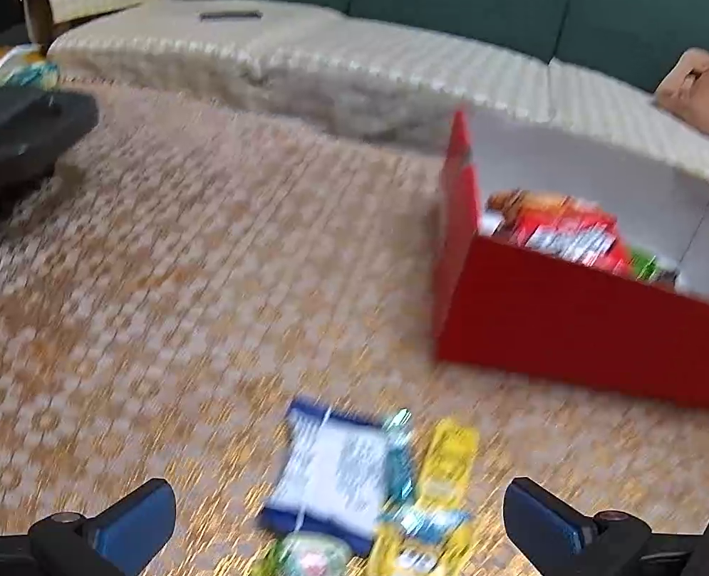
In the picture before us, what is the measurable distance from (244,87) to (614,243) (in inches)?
39.02

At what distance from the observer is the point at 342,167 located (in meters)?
0.547

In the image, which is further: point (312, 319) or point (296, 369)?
point (312, 319)

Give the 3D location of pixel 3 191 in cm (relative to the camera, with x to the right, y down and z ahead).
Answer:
(-36.6, -11.4, 47.0)

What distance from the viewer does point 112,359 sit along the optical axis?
323 mm

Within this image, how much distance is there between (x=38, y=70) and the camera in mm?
573

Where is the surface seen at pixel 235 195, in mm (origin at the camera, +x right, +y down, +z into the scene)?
(-110, -88, 486)

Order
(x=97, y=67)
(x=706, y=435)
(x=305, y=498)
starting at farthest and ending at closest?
(x=97, y=67) > (x=706, y=435) > (x=305, y=498)

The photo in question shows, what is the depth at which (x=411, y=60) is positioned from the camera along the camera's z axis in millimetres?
1114

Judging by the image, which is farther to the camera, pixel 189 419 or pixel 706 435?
pixel 706 435

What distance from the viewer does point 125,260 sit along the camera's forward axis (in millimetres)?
400

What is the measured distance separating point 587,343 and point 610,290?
46mm

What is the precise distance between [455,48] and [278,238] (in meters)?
1.068

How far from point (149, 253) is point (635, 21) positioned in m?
1.506

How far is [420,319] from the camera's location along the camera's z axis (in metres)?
0.385

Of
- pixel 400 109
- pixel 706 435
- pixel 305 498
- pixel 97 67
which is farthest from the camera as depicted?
pixel 97 67

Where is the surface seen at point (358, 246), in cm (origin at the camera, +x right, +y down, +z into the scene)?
(0.3, -3.5, 44.4)

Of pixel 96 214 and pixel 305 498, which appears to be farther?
pixel 96 214

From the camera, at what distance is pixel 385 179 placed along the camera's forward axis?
540mm

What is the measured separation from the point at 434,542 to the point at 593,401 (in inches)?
6.73

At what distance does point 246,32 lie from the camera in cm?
118.1

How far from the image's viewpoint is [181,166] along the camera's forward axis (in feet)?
1.711

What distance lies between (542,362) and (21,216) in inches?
18.45
